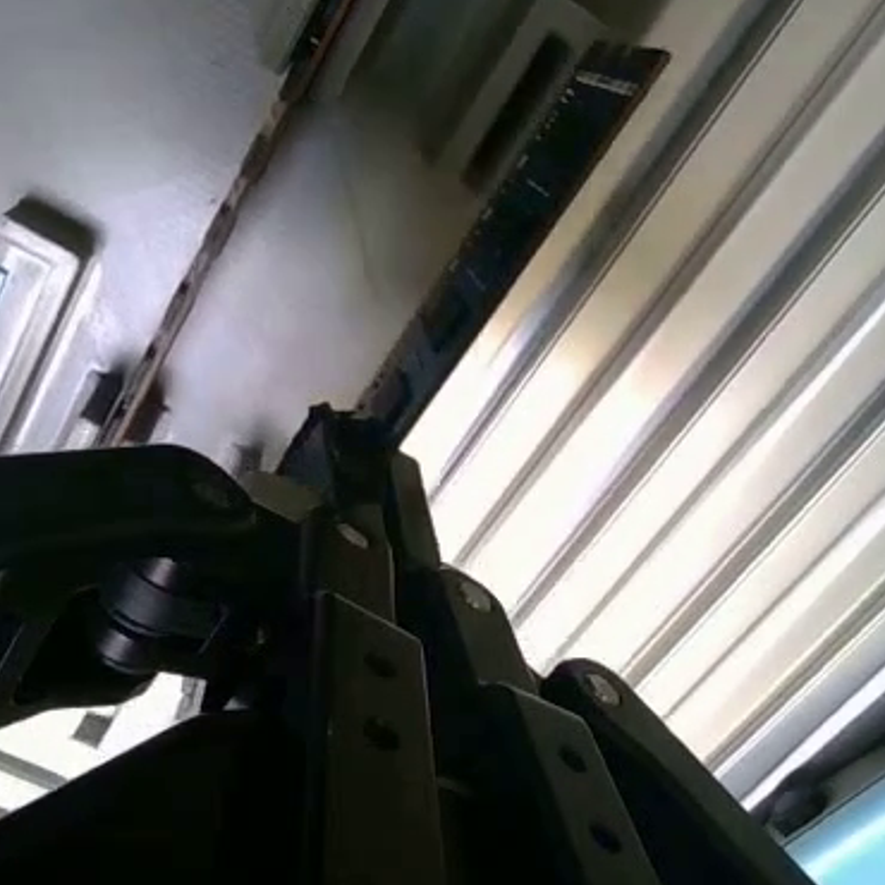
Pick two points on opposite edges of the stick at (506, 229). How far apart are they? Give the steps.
Physical size: about 7.0 cm
Opposite edges: (376, 420), (633, 45)
Size in pixels = sqrt((633 - 376)^2 + (420 - 45)^2) = 455 px
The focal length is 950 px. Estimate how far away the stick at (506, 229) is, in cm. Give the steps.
Distance from the camera = focal length * physical size / size in pixels = 950 * 7.0 / 455 = 14.6 cm
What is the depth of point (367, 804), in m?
0.072
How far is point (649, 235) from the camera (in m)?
0.201
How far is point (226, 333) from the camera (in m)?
0.206
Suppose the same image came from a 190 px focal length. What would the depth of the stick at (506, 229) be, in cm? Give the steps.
Distance from the camera = focal length * physical size / size in pixels = 190 * 7.0 / 455 = 2.9 cm
